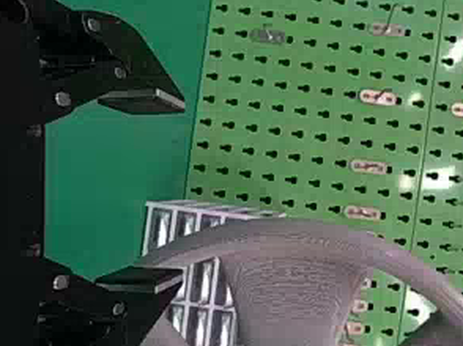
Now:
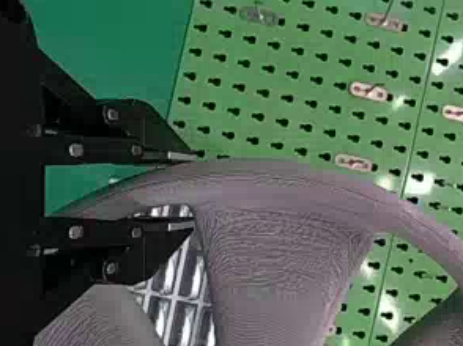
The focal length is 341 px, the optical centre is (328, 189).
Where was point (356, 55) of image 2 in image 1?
[363, 64]
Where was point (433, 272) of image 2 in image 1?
[455, 267]
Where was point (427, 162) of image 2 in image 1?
[440, 160]
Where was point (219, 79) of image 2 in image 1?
[236, 99]
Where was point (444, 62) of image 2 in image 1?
[450, 61]
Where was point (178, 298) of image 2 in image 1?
[215, 307]
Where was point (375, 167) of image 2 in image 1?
[390, 169]
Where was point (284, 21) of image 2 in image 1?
[292, 38]
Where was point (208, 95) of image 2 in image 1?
[227, 115]
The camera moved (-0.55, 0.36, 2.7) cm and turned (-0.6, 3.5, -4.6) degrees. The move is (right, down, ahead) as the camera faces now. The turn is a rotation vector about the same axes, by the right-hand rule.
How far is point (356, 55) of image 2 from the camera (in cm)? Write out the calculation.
Same point in image 1: (363, 64)
Lens distortion: small
Without the rotation = (363, 64) rotated by (0.6, -3.5, 4.6) degrees = (352, 63)
Disparity in y = 63 - 55 = 8 px, too small to triangulate
Estimated depth ≈ 61.0 cm
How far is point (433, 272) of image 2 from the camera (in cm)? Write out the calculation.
Same point in image 1: (455, 267)
Lens distortion: small
Without the rotation = (455, 267) rotated by (0.6, -3.5, 4.6) degrees = (425, 271)
Disparity in x = 425 - 433 = -8 px, too small to triangulate
Estimated depth ≈ 62.5 cm
